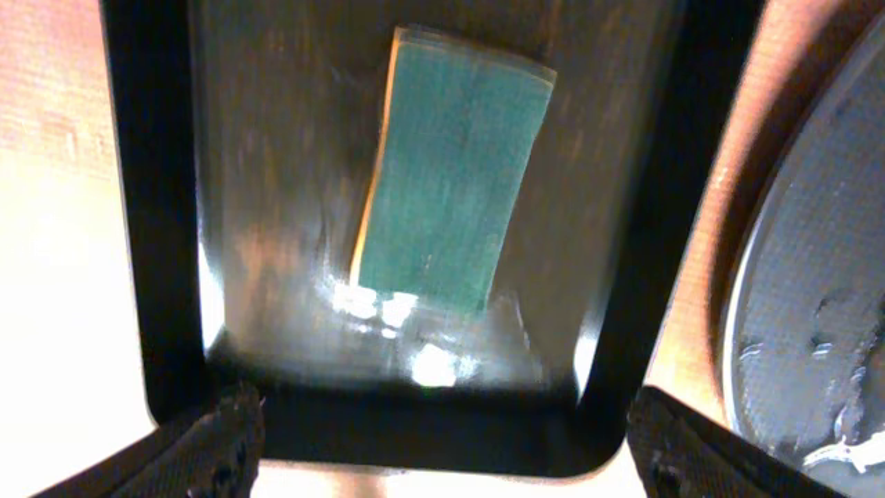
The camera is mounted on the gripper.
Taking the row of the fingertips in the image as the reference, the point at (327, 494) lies below it.
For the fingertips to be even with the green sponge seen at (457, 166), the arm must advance 7.8 centimeters.
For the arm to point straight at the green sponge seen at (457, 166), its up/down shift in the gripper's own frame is 3.0 centimeters up.
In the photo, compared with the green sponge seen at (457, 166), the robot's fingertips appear lower.
